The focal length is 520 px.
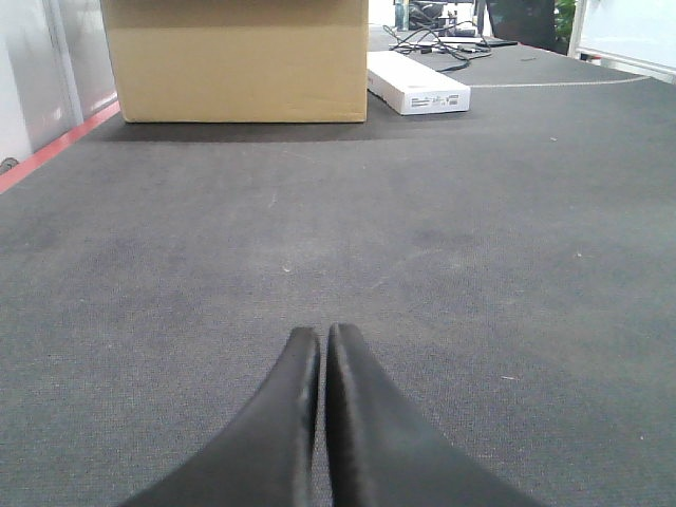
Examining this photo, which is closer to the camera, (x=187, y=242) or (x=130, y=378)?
(x=130, y=378)

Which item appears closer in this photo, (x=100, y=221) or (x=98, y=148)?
(x=100, y=221)

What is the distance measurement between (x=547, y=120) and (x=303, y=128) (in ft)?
1.47

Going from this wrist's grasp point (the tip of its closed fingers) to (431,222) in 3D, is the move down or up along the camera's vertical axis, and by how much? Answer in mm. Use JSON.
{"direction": "up", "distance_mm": 38}

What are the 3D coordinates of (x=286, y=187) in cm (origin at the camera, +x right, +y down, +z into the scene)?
(-5.2, -5.5, 67.7)

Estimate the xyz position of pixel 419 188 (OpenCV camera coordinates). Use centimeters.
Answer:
(11.9, -5.3, 66.4)

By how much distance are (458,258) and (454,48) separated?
1.64 m

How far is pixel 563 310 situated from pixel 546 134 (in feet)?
1.80

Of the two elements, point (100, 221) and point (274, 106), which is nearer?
point (100, 221)

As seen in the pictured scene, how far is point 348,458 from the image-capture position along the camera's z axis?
0.268 ft

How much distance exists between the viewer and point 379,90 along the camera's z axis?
1.15 m

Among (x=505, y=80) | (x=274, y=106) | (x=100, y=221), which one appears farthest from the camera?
(x=505, y=80)

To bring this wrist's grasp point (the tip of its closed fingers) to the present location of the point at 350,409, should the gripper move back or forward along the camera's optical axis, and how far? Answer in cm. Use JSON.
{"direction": "back", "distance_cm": 3.6}

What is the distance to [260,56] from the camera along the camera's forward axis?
0.92m

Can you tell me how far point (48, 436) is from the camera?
1.010ft

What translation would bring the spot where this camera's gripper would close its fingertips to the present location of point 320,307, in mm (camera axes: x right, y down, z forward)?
(-5, 33, 301)

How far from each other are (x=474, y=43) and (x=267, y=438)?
221.8cm

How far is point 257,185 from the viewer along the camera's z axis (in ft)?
2.24

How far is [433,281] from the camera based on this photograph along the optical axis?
45.6 centimetres

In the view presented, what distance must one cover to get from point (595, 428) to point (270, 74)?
30.97 inches

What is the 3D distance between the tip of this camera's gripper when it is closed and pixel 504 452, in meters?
0.21

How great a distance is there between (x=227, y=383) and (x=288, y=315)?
0.278 feet

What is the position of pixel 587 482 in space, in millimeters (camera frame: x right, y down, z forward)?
(132, 128, 266)

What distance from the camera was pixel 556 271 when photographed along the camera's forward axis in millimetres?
468

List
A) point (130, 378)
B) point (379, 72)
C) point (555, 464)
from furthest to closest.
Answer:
point (379, 72) → point (130, 378) → point (555, 464)

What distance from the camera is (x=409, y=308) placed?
1.376ft

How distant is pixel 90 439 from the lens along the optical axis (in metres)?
0.30
